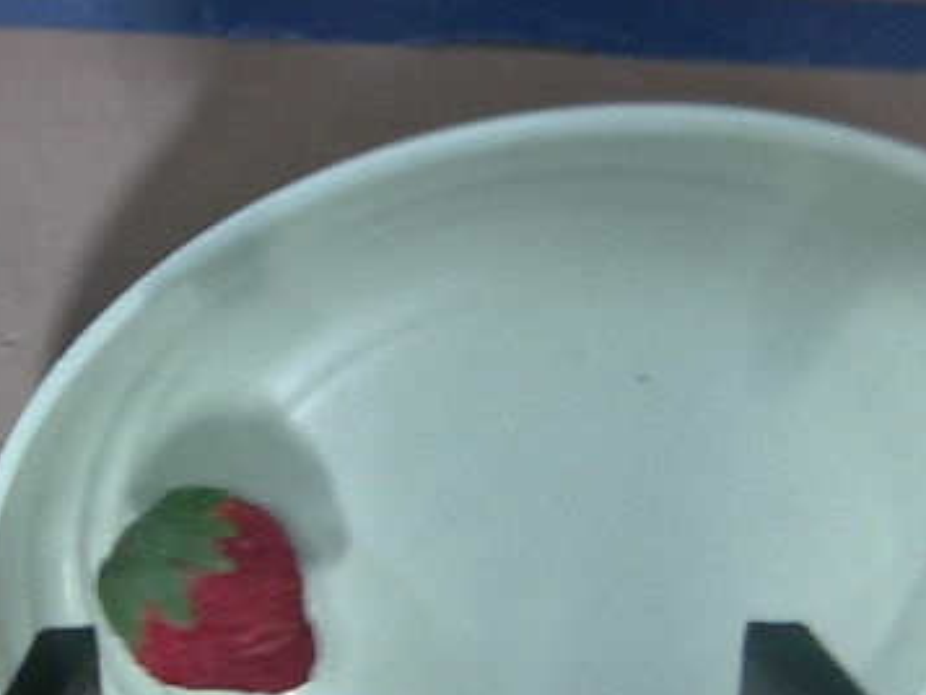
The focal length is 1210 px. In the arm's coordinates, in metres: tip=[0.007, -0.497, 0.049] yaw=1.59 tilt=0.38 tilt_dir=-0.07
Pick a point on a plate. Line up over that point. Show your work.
Plate: pixel (584, 390)
Spot straight below the gripper: (416, 452)
Gap right in the image ~ 0.026 m
Gap up in the image ~ 0.011 m
Image right, in the arm's axes = (cos(yaw), sin(yaw)) = (cos(1.59), sin(1.59)) = (-0.019, 1.000)
Image up, in the arm's axes = (-sin(yaw), cos(yaw)) = (-1.000, -0.019)
Move = gap right * image right + gap up * image up = 0.026 * (-0.019, 1.000) + 0.011 * (-1.000, -0.019) = (-0.011, 0.026) m
New position = tip + move = (0.007, -0.497) + (-0.011, 0.026) = (-0.004, -0.471) m
Length of the move = sqrt((-0.011)**2 + 0.026**2) = 0.028 m
Lined up before the move (within 0.02 m)? 0.028 >= 0.02, so no
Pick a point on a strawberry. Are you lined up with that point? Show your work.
Strawberry: pixel (198, 584)
Spot straight below the gripper: (416, 452)
Gap right in the image ~ -0.035 m
Gap up in the image ~ -0.016 m
Image right, in the arm's axes = (cos(yaw), sin(yaw)) = (cos(1.59), sin(1.59)) = (-0.019, 1.000)
Image up, in the arm's axes = (-sin(yaw), cos(yaw)) = (-1.000, -0.019)
Move = gap right * image right + gap up * image up = -0.035 * (-0.019, 1.000) + (-0.016) * (-1.000, -0.019) = (0.017, -0.035) m
New position = tip + move = (0.007, -0.497) + (0.017, -0.035) = (0.024, -0.532) m
Length of the move = sqrt(0.017**2 + (-0.035)**2) = 0.039 m
Lined up (within 0.02 m)? 0.039 >= 0.02, so no
